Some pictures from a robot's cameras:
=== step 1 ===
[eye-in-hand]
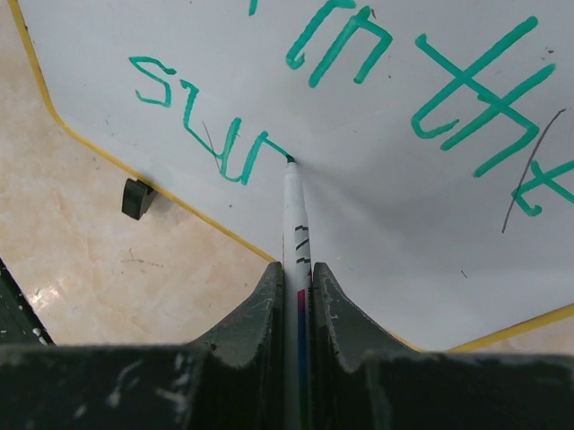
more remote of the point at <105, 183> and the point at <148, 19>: point at <105, 183>
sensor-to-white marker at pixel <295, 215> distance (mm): 149
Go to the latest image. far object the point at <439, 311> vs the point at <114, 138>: point at <114, 138>
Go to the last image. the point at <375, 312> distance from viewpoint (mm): 243
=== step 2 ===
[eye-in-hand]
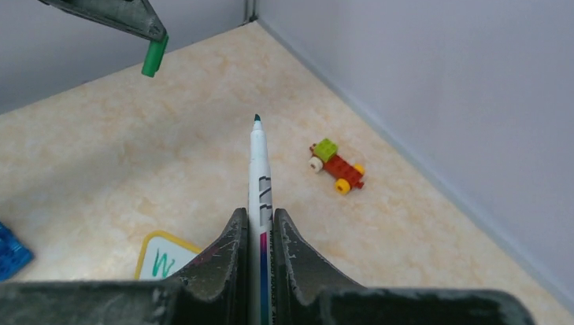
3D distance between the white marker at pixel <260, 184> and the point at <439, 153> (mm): 594
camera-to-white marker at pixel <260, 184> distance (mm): 142
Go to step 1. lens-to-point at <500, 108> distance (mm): 114
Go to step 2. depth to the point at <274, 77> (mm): 765
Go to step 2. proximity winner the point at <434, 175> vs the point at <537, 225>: point at <537, 225>
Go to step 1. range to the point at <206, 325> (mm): 295
